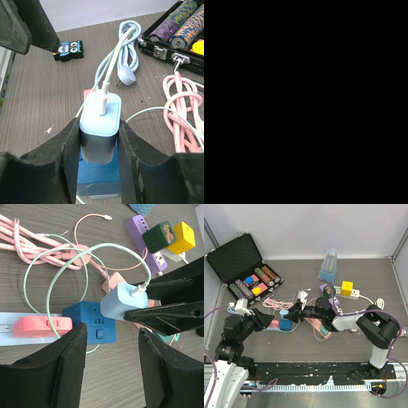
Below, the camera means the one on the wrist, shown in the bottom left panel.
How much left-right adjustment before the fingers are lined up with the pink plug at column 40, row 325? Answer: Left: 83 mm
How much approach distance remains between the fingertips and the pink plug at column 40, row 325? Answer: ~36 mm
